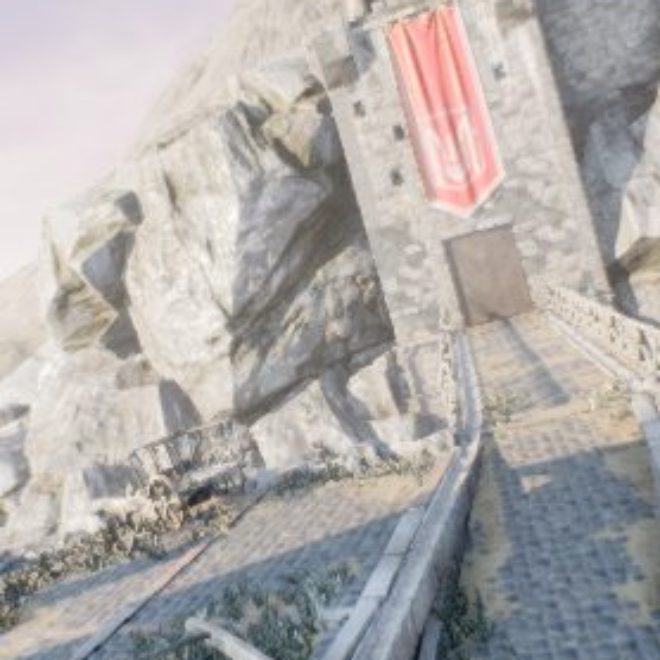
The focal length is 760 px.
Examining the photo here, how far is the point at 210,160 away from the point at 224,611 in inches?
1140

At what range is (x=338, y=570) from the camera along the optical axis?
1071cm

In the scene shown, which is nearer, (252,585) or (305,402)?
(252,585)

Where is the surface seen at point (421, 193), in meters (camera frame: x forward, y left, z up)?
(33.86, -3.80, 6.03)

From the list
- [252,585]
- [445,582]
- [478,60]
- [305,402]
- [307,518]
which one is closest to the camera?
[252,585]

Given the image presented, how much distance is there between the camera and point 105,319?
136 ft

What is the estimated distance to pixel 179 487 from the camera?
15.1 m

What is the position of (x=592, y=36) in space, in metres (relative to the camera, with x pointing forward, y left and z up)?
(35.00, -11.39, 13.07)

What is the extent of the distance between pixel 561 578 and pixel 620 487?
2528 mm

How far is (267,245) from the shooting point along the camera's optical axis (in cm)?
3518

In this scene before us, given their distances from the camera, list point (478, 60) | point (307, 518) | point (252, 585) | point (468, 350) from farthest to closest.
point (478, 60) > point (468, 350) > point (307, 518) > point (252, 585)

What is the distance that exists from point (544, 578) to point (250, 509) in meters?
6.17

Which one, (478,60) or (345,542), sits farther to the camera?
(478,60)

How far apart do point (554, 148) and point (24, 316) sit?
53.9m

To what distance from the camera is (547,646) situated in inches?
400

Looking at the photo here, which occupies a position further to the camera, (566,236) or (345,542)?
(566,236)

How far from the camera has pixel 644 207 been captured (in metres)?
32.9

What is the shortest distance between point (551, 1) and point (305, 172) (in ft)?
43.4

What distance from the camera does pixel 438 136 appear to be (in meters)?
33.2

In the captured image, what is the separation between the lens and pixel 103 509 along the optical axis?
54.8ft

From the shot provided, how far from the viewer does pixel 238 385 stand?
3503 cm

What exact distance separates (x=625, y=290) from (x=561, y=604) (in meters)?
25.4

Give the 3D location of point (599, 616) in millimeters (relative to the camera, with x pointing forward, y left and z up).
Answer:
(10476, -3441, -3724)
